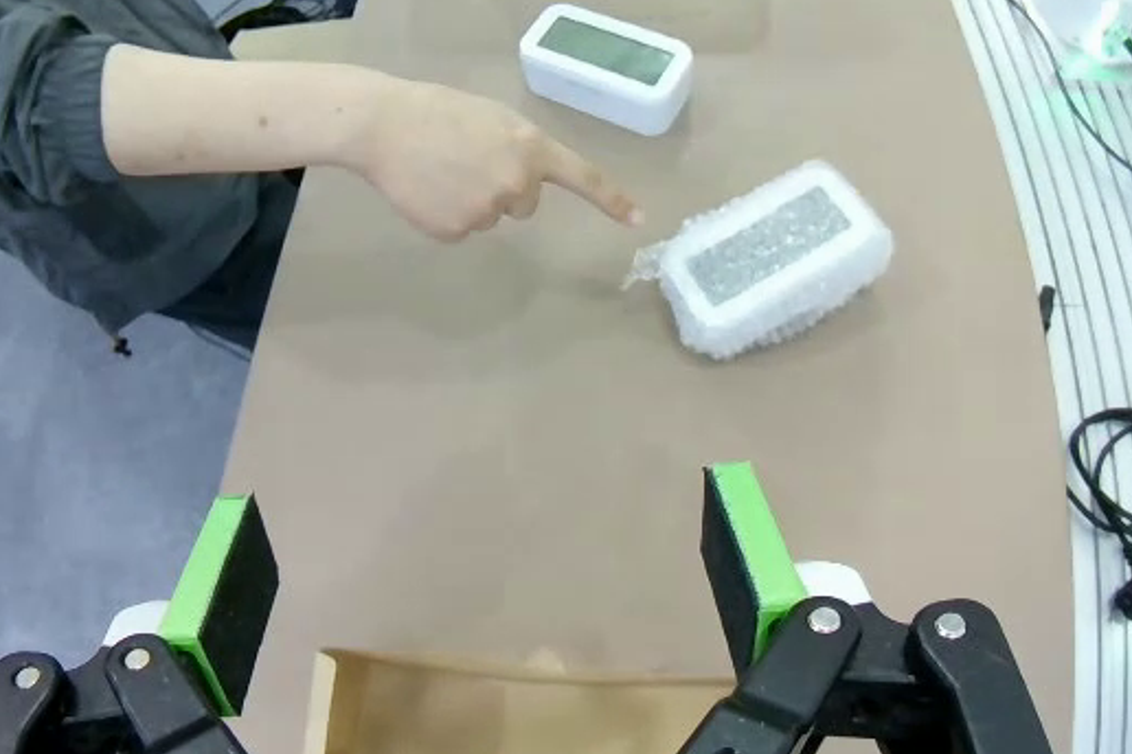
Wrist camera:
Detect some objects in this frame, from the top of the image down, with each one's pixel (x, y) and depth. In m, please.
1. white digital clock: [619, 73], 0.609 m
2. bubble wrapped digital clock: [760, 268], 0.490 m

